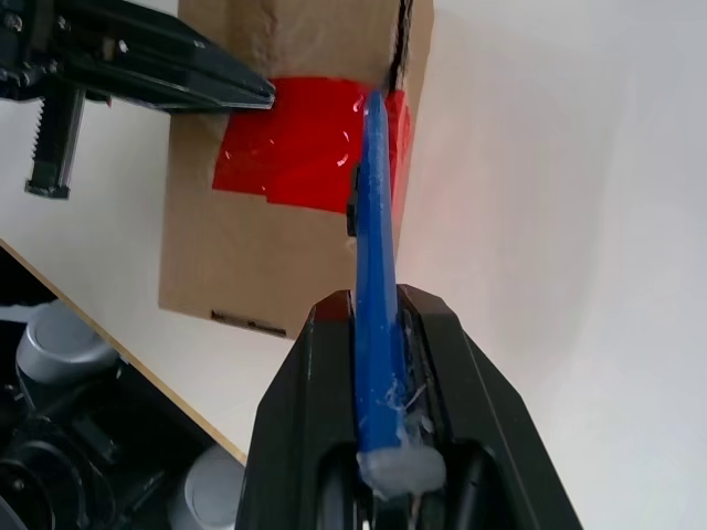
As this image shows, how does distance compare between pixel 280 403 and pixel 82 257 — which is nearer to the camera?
pixel 280 403

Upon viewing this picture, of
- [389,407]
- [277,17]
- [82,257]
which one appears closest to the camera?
[389,407]

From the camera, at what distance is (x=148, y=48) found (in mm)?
144

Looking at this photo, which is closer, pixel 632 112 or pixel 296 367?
pixel 296 367

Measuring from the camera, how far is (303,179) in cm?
15.6

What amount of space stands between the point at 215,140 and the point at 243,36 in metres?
0.038

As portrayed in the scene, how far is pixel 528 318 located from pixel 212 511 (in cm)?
28.3

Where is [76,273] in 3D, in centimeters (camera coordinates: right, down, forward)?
(-18.8, 0.7, 30.3)

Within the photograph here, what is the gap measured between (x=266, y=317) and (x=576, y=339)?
14.1cm

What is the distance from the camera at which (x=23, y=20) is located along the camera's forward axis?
13.4cm

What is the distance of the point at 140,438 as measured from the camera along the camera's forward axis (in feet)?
1.180

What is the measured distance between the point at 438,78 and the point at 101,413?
0.358 meters

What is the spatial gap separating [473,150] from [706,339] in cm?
12.9

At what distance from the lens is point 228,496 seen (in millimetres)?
347

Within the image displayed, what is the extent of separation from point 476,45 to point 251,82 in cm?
11.1

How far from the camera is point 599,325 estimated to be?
0.647 feet

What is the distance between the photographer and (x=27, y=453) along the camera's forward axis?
1.026 ft

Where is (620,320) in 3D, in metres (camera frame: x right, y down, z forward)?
(0.123, 0.026, 0.194)

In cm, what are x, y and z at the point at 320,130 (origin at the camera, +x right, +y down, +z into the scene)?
(-0.9, -4.6, 15.2)

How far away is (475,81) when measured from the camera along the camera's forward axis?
0.662 feet

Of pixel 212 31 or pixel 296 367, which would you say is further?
pixel 212 31

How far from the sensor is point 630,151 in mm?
186

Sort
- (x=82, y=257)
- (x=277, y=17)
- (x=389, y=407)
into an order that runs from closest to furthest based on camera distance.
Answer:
(x=389, y=407) < (x=277, y=17) < (x=82, y=257)
